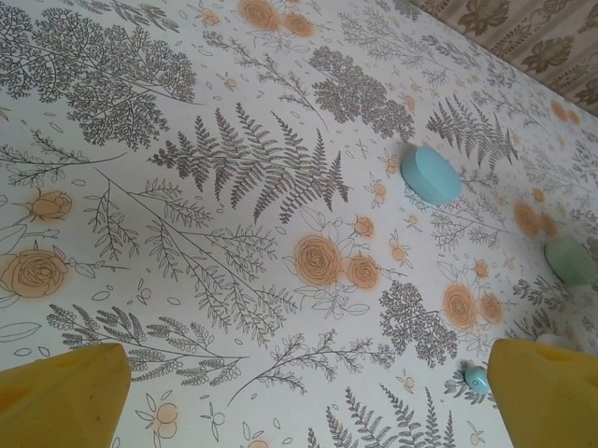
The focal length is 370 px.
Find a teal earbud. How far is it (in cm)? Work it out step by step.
Pixel: (476, 378)
Endpoints: (473, 366), (478, 394)
Size in the image = √((478 - 473)² + (394 - 366)²) = 28 px
True size ≈ 2.3 cm
Distance from the camera = focal length · true size / size in the image = 370 · 2.3 / 28 = 30.4 cm
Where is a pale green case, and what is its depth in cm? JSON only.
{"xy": [570, 260], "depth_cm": 39.5}
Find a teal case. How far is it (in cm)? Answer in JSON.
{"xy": [430, 174], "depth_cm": 33.3}
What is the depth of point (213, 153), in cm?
26.8
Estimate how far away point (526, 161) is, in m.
0.469
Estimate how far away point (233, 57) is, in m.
0.308
